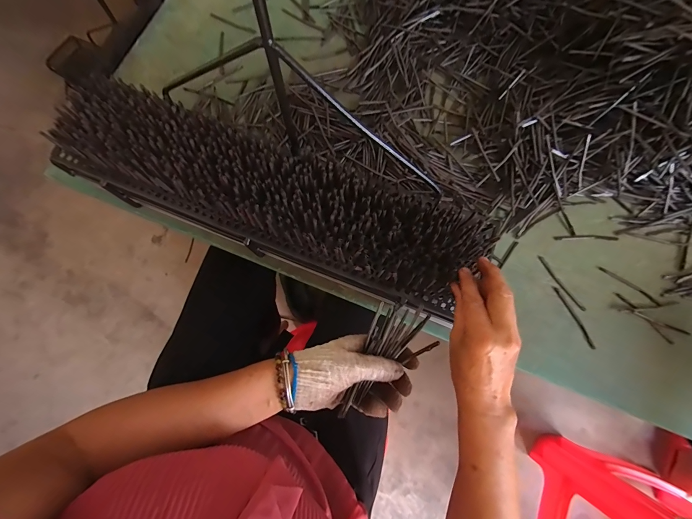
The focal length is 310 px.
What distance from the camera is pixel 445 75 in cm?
55.1

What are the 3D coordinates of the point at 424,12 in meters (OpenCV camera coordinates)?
(0.144, -0.449, 0.557)

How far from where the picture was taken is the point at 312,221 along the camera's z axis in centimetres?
36.9

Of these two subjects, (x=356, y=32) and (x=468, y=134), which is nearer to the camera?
(x=468, y=134)

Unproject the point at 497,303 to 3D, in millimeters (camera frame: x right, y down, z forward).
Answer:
(141, 41, 285)

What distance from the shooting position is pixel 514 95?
20.19 inches

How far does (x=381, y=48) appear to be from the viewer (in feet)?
1.833

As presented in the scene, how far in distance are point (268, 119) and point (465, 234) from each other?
0.386 metres

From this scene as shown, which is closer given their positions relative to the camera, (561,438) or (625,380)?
(625,380)

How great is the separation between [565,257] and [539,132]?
0.201m

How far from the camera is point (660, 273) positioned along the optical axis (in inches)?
18.33

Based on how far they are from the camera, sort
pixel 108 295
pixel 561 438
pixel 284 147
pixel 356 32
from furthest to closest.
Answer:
1. pixel 108 295
2. pixel 561 438
3. pixel 356 32
4. pixel 284 147

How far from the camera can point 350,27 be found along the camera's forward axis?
0.585 meters

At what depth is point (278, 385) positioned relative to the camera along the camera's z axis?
0.307m

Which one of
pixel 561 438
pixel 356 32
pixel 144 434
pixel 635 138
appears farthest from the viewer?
pixel 561 438

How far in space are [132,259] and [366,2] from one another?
1.107 m

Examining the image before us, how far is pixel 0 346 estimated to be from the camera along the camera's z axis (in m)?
1.059

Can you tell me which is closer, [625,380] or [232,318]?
[625,380]

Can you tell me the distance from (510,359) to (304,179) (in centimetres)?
29.4

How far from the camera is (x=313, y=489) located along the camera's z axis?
0.350m

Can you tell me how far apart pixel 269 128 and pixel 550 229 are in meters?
0.488

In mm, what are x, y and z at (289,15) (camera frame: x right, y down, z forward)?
(-111, -475, 597)

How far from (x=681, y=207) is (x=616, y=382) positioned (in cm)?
30.3
